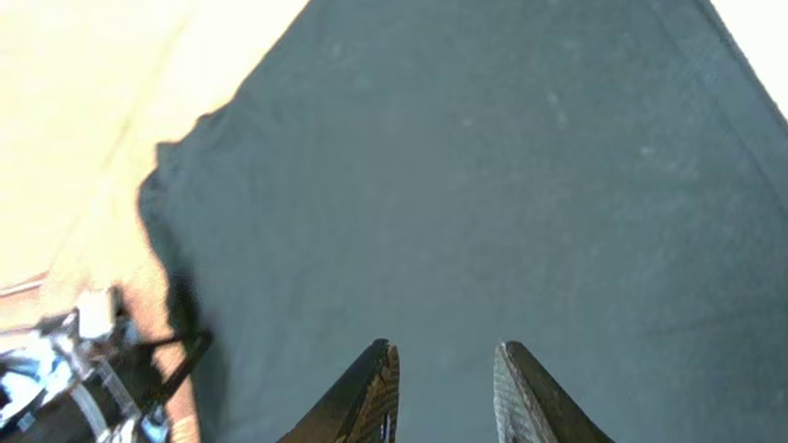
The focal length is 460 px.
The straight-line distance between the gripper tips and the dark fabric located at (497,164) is 202 millimeters.
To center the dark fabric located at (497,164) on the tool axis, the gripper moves 32 millimeters right and 29 millimeters down.
